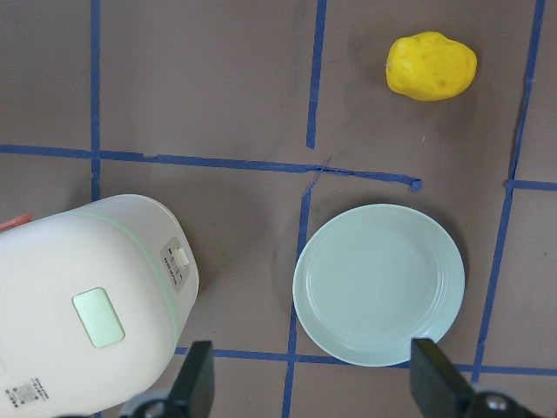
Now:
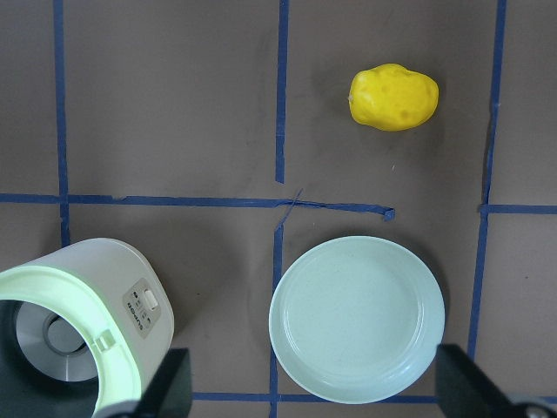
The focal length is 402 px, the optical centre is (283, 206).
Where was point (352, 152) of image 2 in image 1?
[384, 121]
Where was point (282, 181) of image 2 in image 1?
[312, 147]
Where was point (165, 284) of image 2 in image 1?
[192, 243]
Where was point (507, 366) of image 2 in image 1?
[519, 338]
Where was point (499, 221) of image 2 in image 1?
[523, 197]
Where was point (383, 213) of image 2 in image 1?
[410, 184]
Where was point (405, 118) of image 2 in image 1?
[442, 88]
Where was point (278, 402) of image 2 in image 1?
[296, 362]
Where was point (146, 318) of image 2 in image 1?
[179, 274]
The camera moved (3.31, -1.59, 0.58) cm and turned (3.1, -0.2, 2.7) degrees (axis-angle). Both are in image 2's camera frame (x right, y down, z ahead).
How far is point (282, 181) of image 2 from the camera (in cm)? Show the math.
Match in image 1: (312, 147)
Lens distortion: small
With the camera's turn undone = (312, 147) rotated by (-3.1, 0.2, -2.7) degrees = (311, 168)
Disparity in x = 311 - 282 = 29 px
Pixels from centre = 311 - 283 = 28 px
Depth = (focal length × move right - pixels from centre × move ahead) / disparity = (402 × 3.31 - 28 × 0.58) / 29 = (1330.62 - 16.24) / 29 = 1314.38 / 29 = 45.3 cm
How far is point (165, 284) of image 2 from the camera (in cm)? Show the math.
Match in image 1: (192, 243)
Lens distortion: small
With the camera's turn undone = (192, 243) rotated by (-3.1, 0.2, -2.7) degrees = (195, 269)
Disparity in x = 195 - 165 = 30 px
Pixels from centre = 195 - 283 = -88 px
Depth = (focal length × move right - pixels from centre × move ahead) / disparity = (402 × 3.31 - (-88) × 0.58) / 30 = (1330.62 - (-51.04)) / 30 = 1381.66 / 30 = 46.1 cm
